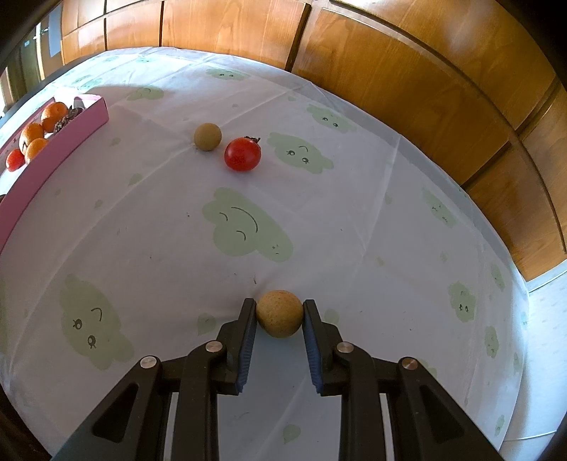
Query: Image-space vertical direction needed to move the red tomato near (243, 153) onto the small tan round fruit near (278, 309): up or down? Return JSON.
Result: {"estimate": "down"}
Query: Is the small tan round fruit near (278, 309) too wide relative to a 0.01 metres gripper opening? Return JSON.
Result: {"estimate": true}
